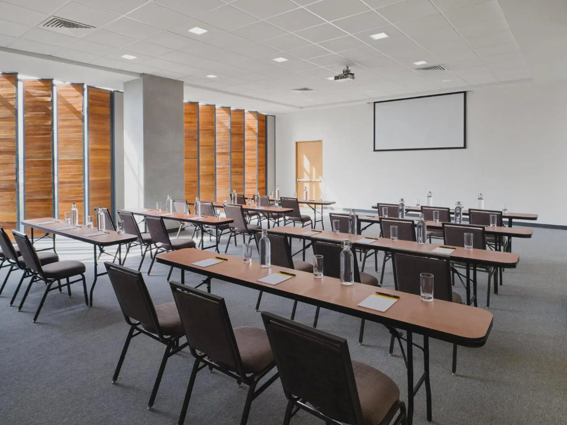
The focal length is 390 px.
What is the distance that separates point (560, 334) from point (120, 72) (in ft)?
25.8

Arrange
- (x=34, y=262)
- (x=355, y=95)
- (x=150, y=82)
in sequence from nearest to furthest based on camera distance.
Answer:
(x=34, y=262)
(x=150, y=82)
(x=355, y=95)

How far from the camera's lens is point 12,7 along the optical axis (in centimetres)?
460

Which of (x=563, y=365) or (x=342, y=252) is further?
(x=563, y=365)

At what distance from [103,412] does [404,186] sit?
33.4 ft

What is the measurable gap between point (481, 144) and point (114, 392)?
9.93 meters

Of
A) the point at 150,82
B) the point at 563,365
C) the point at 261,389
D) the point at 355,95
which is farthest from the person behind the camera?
the point at 355,95

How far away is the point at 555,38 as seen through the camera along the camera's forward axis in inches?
228

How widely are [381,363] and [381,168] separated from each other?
9351 millimetres

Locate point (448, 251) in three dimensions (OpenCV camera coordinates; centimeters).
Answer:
(137, 32, 330)

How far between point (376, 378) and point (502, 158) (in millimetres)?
9421

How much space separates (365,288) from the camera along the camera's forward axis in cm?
230

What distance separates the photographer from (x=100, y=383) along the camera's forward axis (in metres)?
2.50

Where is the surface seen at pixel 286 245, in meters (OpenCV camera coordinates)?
(0.02, 0.28, 3.36)

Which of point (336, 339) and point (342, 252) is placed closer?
point (336, 339)

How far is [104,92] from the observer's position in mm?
8659

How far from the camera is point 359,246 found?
381 centimetres

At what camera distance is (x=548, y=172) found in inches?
354

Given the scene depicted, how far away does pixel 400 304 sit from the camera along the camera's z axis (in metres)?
2.01

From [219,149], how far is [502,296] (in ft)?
29.4

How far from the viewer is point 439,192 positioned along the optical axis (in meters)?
10.6

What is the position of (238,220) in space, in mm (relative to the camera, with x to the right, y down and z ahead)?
(-742, 137, 6391)

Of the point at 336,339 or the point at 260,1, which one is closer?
the point at 336,339
